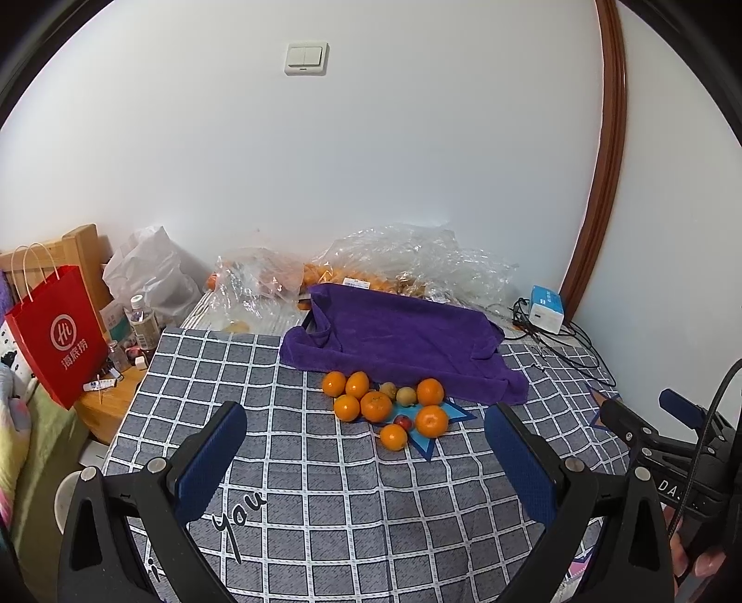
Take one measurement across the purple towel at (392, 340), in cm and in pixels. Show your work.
True span ≈ 34.6 cm
Endpoints: (302, 323), (505, 362)
Span in pixels = √((505 − 302)² + (362 − 323)²) = 207 px
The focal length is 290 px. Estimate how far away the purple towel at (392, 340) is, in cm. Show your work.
Distance = focal length × true span / span in pixels = 290 × 34.6 / 207 = 48.5 cm
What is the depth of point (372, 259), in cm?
61.9
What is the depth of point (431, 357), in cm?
46.8
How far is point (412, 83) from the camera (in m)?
0.46
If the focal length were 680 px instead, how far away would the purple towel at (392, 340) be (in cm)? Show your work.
Distance = focal length × true span / span in pixels = 680 × 34.6 / 207 = 113.7 cm
